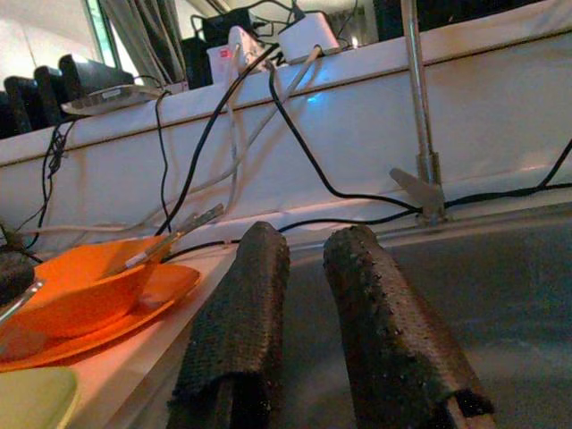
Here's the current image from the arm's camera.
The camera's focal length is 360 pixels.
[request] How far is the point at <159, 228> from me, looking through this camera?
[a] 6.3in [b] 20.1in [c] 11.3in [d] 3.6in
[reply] [b] 20.1in
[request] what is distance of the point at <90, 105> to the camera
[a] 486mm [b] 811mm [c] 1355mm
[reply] [a] 486mm
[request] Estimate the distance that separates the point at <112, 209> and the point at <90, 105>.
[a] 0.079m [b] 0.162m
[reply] [b] 0.162m
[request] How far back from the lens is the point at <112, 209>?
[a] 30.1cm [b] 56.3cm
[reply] [b] 56.3cm
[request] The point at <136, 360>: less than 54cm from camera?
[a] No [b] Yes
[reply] [b] Yes
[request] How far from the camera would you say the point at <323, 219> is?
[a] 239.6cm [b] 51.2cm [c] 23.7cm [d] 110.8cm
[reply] [b] 51.2cm
